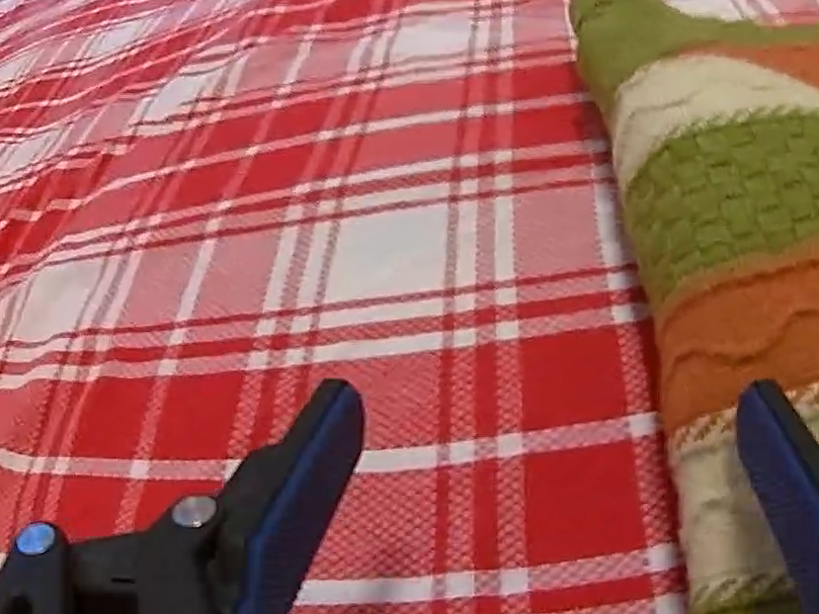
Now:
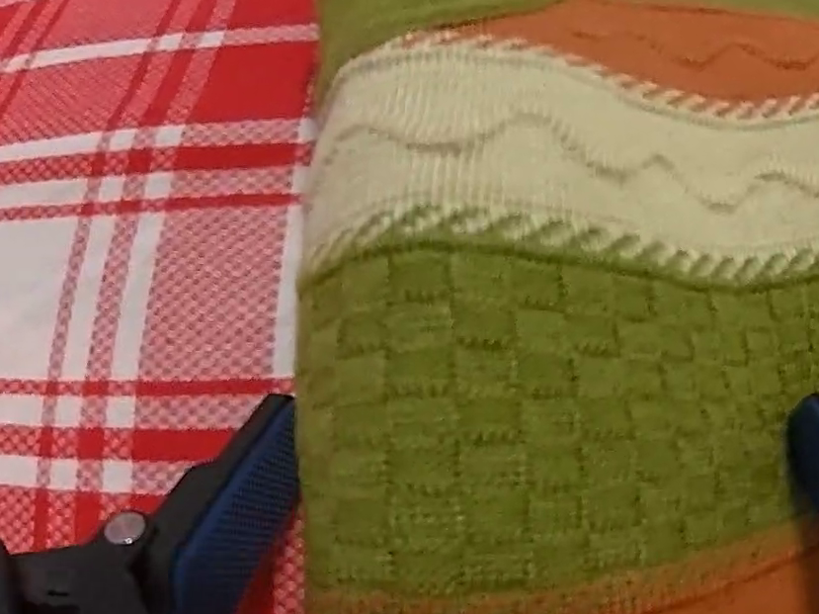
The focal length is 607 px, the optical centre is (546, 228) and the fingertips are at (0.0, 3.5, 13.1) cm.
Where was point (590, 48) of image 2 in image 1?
[738, 55]
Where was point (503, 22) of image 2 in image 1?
[689, 48]
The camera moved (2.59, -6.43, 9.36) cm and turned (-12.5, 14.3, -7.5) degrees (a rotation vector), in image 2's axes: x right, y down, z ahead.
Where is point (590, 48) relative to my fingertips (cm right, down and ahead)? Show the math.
In image 1: (738, 55)
Lens distortion: too large to triangulate
Estimated depth ≈ 11.9 cm
Right of the camera = (x - centre x) * depth / focal length = (590 - 546) * 11.9 / 607 = 0.9 cm
Down from the camera = (y - centre y) * depth / focal length = (48 - 228) * 11.9 / 607 = -3.5 cm
Offset = (right, down, depth) - fingertips = (0.9, -3.5, 11.9) - (0.0, 3.5, 13.1) = (0.9, -7.0, -1.2) cm
Would closing now pinch that exact spot? no
